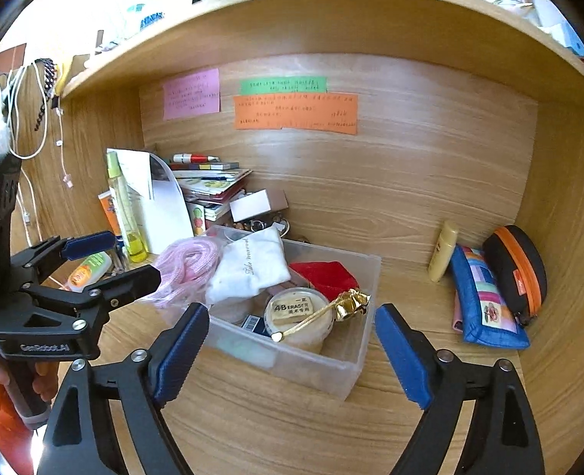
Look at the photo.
[request] What is the distance between the camera and the red pouch @ (325,278)? A rough figure will do. Write numbers in words.
[reply] twenty-four centimetres
[request] At what distance from the camera does the round eraser tub @ (295,316) appear? A rough figure will do. Write numbers in words.
[reply] twenty-two centimetres
[request] Depth of the white cloth pouch @ (252,270) from the viewer? A rough figure will do. Write numbers in words.
[reply] twenty-six centimetres
[request] Which is the more faraway one, the yellow tube @ (442,251) or the blue pencil case @ (483,304)?
[reply] the yellow tube
